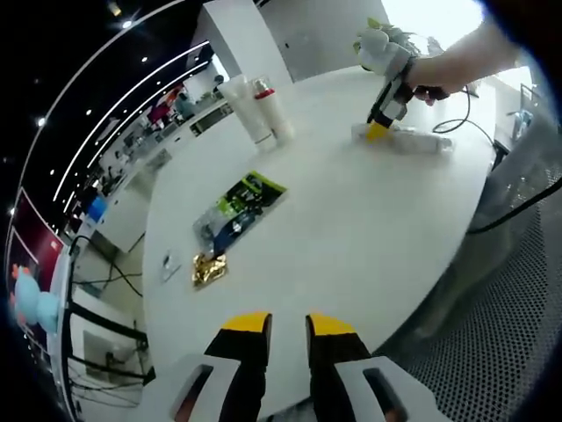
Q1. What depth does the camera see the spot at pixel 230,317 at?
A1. 0.189 meters

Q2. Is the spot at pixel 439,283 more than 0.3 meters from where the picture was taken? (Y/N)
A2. N

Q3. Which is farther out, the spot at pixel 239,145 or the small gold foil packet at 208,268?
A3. the spot at pixel 239,145

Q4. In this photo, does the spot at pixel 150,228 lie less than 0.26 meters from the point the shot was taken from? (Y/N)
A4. N

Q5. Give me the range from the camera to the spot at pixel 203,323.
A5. 0.195 meters

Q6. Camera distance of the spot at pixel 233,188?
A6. 0.335 meters

